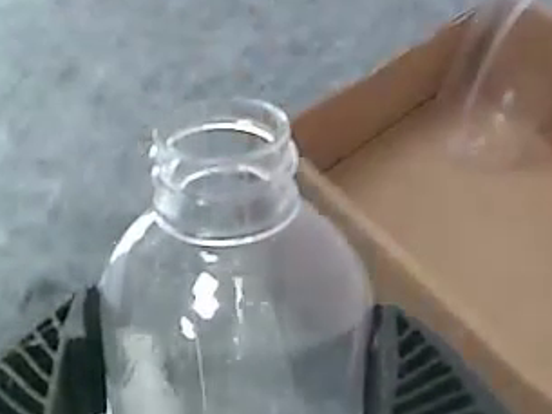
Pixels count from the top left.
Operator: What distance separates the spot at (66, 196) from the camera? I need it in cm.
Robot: 28.4
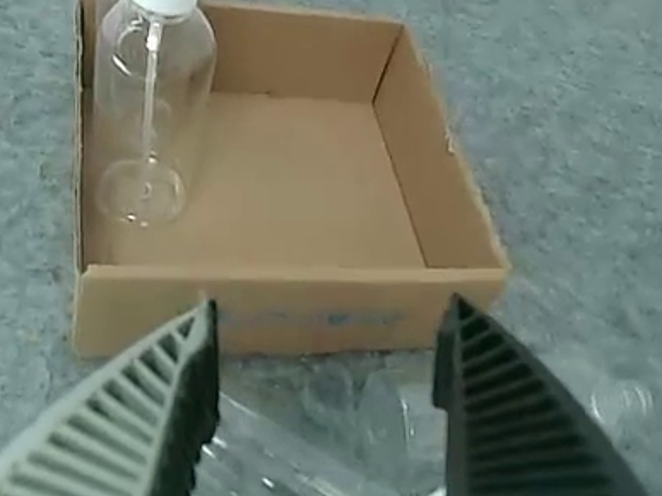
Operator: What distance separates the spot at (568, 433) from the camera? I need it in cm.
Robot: 9.5
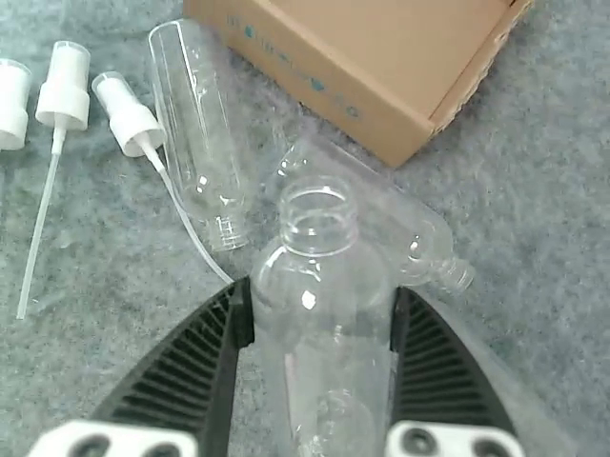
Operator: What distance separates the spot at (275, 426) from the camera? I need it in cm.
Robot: 21.2
